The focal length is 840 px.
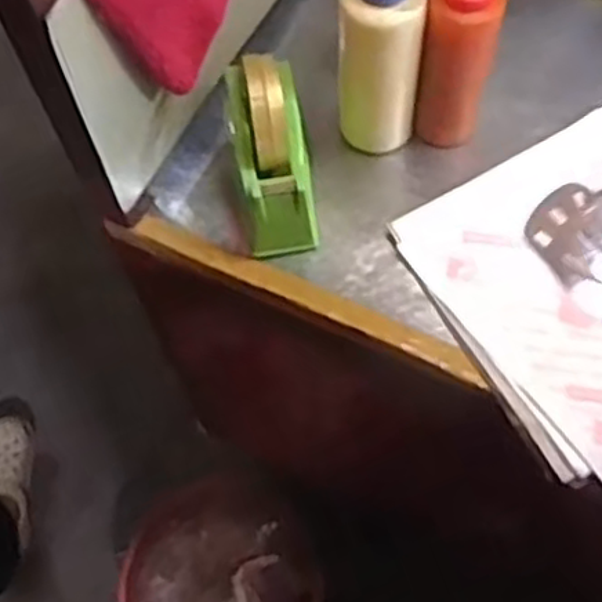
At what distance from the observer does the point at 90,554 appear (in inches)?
66.87

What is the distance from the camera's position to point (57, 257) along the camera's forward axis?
5.858 feet

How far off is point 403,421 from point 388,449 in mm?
62

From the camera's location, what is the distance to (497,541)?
133.4 centimetres

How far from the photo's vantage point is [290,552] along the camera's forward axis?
143.9 cm

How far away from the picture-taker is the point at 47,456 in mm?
1738

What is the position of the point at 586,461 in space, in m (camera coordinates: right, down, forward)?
(0.215, 0.117, 0.644)

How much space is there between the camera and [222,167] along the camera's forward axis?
2.491 feet

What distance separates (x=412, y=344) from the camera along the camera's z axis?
689 mm

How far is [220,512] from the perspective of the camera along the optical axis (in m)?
1.392

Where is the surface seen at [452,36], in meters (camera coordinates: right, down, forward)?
(0.122, -0.213, 0.647)

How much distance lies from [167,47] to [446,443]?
2.841ft

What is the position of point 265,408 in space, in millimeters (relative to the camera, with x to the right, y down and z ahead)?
(-50, 155, 1329)

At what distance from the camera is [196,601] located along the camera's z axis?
1.377m
